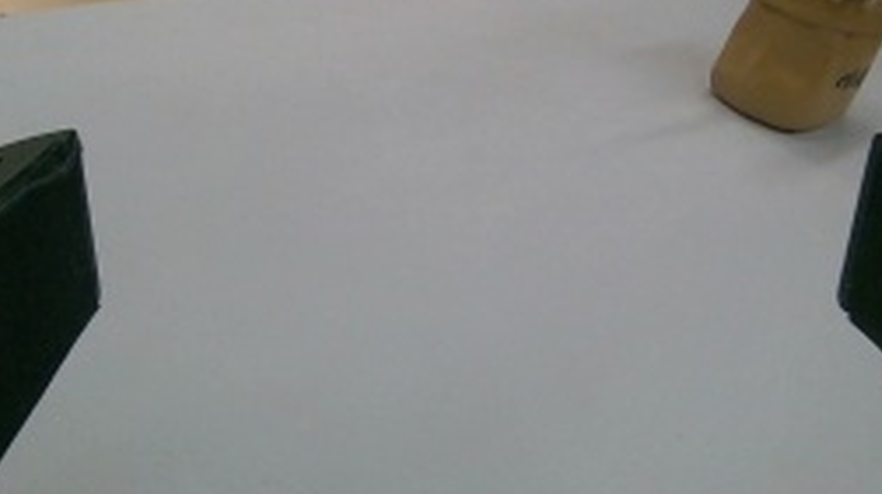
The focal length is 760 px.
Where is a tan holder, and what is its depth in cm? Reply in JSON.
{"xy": [803, 43], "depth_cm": 38.6}
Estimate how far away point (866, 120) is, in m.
0.436
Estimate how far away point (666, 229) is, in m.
0.314
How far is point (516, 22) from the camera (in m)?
0.484
